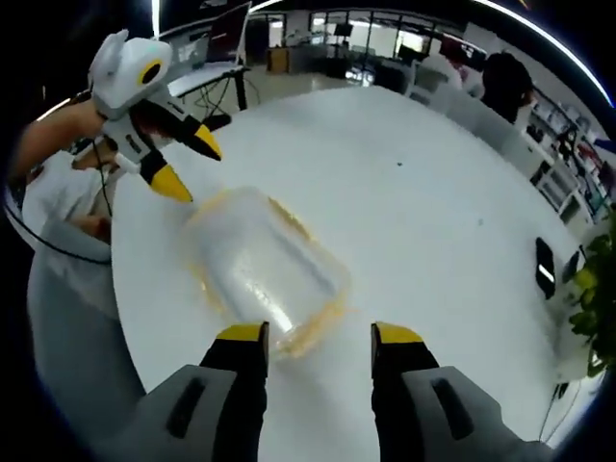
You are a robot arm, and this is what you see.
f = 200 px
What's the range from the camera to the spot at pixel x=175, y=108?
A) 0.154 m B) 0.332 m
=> A
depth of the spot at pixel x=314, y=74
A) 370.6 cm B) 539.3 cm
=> A
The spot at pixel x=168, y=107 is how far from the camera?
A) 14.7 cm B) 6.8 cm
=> A
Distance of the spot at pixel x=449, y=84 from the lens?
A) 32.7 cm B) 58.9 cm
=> B
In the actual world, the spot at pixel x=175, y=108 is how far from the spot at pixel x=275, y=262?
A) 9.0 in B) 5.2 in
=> A
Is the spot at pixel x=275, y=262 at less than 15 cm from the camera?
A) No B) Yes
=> A
